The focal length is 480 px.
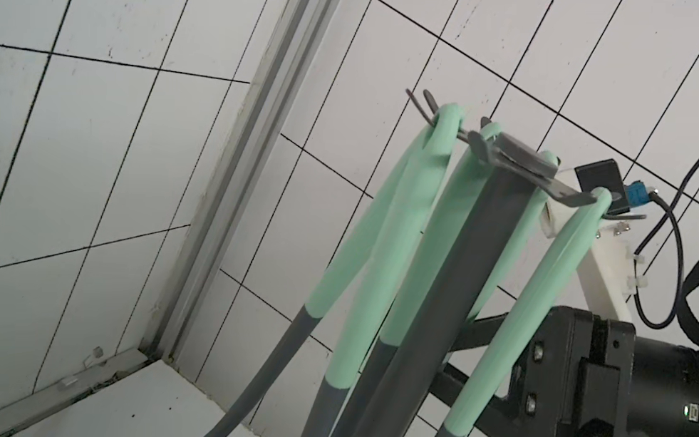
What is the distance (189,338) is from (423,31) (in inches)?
16.73

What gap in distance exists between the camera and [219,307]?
0.616 meters

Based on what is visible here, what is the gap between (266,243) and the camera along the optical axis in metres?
0.574

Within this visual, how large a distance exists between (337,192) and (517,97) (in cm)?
20.9

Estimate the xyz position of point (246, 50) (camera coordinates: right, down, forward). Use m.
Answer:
(-0.093, -0.156, 0.514)

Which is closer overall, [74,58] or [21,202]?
[74,58]

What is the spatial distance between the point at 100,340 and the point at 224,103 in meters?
0.267

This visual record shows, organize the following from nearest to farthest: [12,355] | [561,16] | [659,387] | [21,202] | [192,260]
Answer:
1. [659,387]
2. [561,16]
3. [21,202]
4. [12,355]
5. [192,260]

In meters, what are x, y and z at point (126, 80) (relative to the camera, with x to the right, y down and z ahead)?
(-0.165, -0.104, 0.441)

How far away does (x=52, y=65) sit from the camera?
0.389 m

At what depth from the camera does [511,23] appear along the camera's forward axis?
413 mm

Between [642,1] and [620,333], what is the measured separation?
31.0cm

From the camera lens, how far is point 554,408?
0.193 metres

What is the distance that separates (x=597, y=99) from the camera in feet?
1.270

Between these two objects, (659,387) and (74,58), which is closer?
(659,387)

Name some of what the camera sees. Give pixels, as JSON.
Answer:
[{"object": "kitchen utensil rack", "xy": [454, 286]}]

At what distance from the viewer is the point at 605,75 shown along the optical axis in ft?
1.249

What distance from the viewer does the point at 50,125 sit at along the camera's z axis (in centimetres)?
41.7
